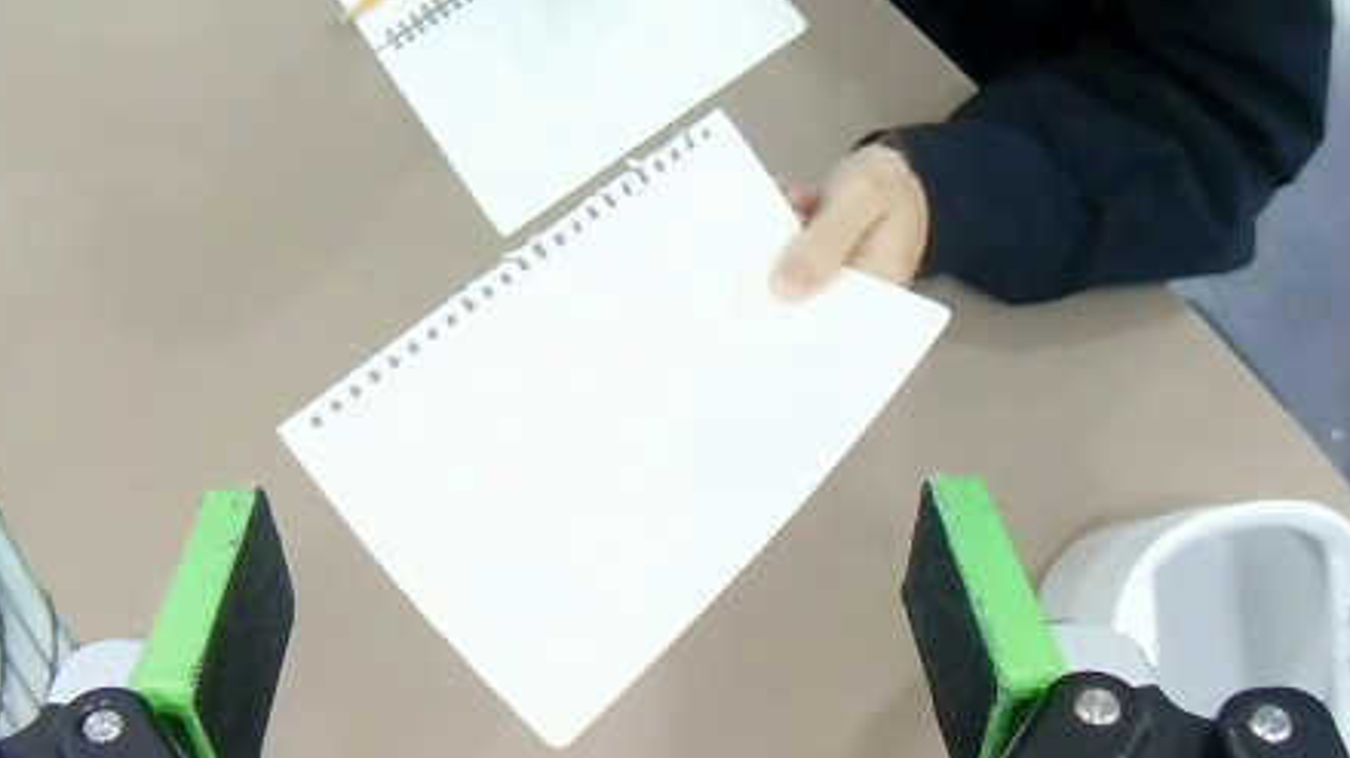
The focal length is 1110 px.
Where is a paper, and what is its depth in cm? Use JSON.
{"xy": [605, 425], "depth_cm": 57.7}
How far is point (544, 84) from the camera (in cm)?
64.3
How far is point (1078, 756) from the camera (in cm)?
8.8
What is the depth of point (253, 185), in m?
0.64
